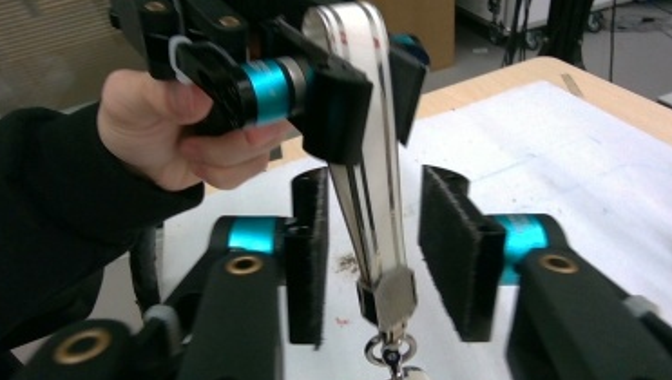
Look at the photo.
what depth is the metal clasp at <390, 310> at
~4.6 inches
Where along the depth axis is point <11, 194>, counting from the camera?
~8.7 inches
Which is the more faraway one, point <131, 160> or point <656, 4>?
point <656, 4>
I want to know how far point <37, 212> is from the camera.
~9.0 inches
